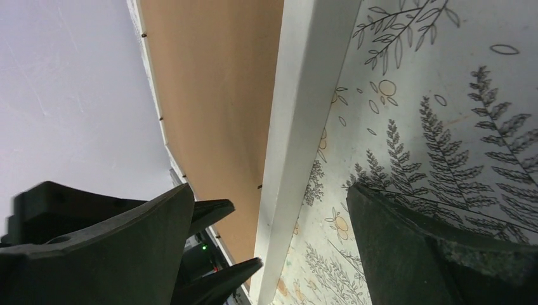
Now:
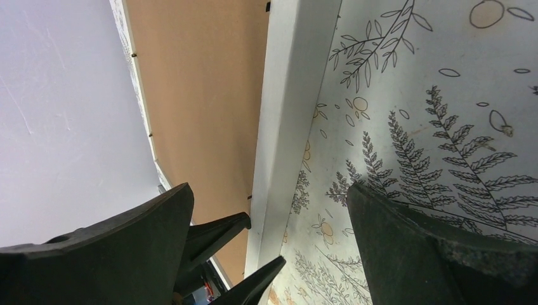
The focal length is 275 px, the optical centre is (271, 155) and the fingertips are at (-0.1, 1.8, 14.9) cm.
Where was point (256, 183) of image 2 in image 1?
[267, 173]
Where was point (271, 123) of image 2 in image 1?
[285, 109]
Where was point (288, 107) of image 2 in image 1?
[304, 91]
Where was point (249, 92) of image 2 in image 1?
[262, 74]
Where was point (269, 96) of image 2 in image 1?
[284, 78]
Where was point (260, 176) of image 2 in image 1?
[271, 167]
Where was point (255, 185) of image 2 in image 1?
[266, 175]
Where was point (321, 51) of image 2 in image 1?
[345, 26]
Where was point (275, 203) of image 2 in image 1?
[286, 194]
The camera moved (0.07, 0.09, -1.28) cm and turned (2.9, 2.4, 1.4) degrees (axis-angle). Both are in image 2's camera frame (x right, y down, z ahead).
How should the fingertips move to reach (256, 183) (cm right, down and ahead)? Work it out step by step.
Same point in image 1: (267, 173)
Lens distortion: small
Without the rotation = (267, 173) rotated by (-2.9, -2.4, -1.4) degrees = (256, 187)
Shift in y = 187 - 183 = 4 px, too small to triangulate
Depth by eye ≈ 19.4 cm
Right of the camera = (x - centre x) * depth / focal length = (256 - 271) * 19.4 / 275 = -1.1 cm
Down from the camera = (y - centre y) * depth / focal length = (183 - 155) * 19.4 / 275 = 2.0 cm
From the fingertips = (right, down, depth) - fingertips = (-1.1, 2.0, 19.4) - (-0.1, 1.8, 14.9) = (-1.0, 0.2, 4.5) cm
Between the fingers? no
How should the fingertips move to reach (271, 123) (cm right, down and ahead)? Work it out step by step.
Same point in image 1: (285, 109)
Lens distortion: small
Without the rotation = (285, 109) rotated by (-2.9, -2.4, -1.4) degrees = (272, 123)
Shift in x = 272 - 271 = 1 px, too small to triangulate
Depth by eye ≈ 15.6 cm
Right of the camera = (x - centre x) * depth / focal length = (271 - 271) * 15.6 / 275 = 0.0 cm
Down from the camera = (y - centre y) * depth / focal length = (123 - 155) * 15.6 / 275 = -1.8 cm
From the fingertips = (right, down, depth) - fingertips = (0.0, -1.8, 15.6) - (-0.1, 1.8, 14.9) = (0.1, -3.6, 0.7) cm
Between the fingers? no
